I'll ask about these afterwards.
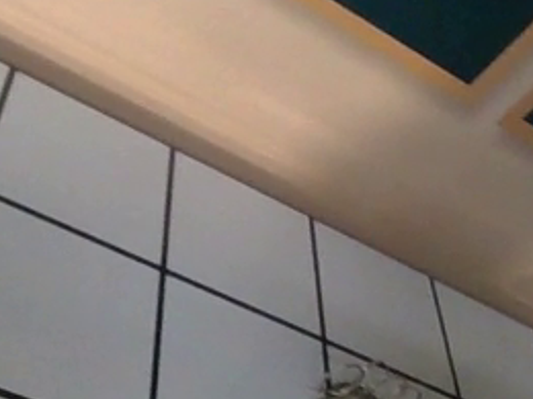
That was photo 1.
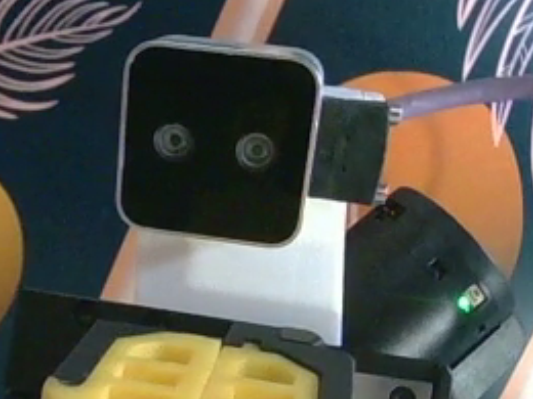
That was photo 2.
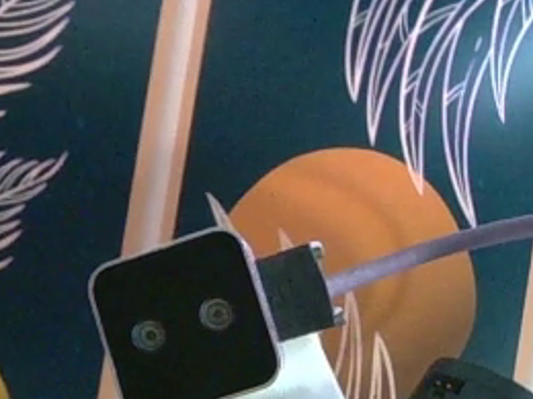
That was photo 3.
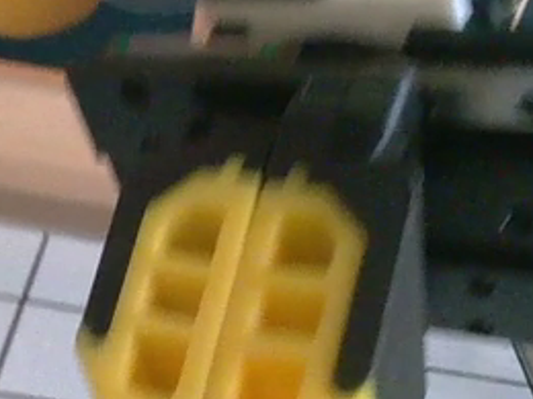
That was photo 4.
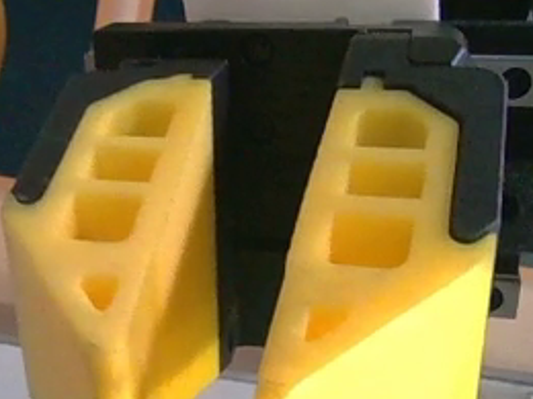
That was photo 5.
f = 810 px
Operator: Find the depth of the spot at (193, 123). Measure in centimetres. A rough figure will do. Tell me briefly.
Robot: I'd say 13cm.
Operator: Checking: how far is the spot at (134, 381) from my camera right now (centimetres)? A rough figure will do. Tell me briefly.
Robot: Roughly 10cm.
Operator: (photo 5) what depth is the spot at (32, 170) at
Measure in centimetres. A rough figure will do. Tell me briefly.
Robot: It's 12cm away.
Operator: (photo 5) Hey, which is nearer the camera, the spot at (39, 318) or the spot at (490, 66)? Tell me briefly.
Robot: Pretty sure it's the spot at (39, 318).
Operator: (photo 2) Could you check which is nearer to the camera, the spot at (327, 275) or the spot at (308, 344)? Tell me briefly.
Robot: The spot at (308, 344) is closer to the camera.
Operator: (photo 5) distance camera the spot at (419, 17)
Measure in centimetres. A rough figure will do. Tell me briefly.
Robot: The depth is 17cm.
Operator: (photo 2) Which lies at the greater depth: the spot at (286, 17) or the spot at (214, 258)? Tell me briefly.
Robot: The spot at (286, 17) is further away.
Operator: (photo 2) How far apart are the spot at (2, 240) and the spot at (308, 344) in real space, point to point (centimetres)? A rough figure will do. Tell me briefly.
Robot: It's about 56cm.
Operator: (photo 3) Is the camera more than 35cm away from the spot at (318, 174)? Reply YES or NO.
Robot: YES
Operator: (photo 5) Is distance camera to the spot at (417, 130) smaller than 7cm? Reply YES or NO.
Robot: NO
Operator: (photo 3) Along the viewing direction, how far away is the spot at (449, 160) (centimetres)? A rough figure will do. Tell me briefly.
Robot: The camera is 73cm from the spot at (449, 160).
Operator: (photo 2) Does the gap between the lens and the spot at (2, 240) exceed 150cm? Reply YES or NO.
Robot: NO
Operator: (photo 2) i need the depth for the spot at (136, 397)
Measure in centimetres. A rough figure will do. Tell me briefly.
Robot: Around 13cm.
